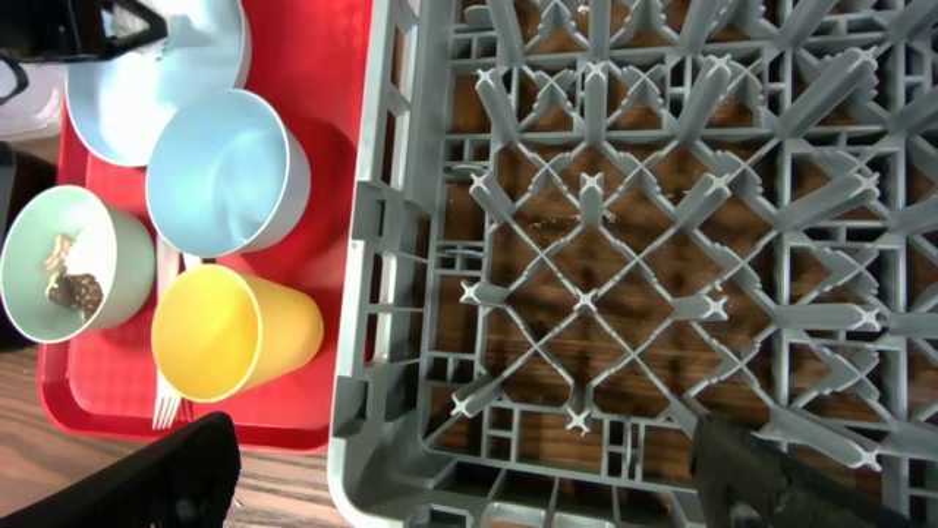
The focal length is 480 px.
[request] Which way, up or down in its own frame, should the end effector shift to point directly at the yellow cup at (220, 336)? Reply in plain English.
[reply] In the end effector's frame, the vertical direction toward the yellow cup at (220, 336) is down.
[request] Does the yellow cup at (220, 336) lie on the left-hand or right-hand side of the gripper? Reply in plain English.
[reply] In the photo, the yellow cup at (220, 336) is found to the left of the gripper.
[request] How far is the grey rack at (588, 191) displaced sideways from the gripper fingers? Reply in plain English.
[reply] Lining my fingers up with the grey rack at (588, 191) takes a sideways move of 5.7 centimetres right.
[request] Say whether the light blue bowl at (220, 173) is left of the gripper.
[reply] Yes
